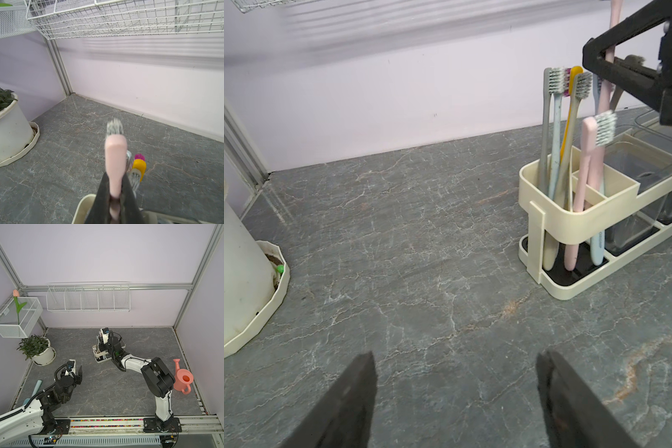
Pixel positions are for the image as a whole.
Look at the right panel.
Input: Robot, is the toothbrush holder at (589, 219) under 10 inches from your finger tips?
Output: Yes.
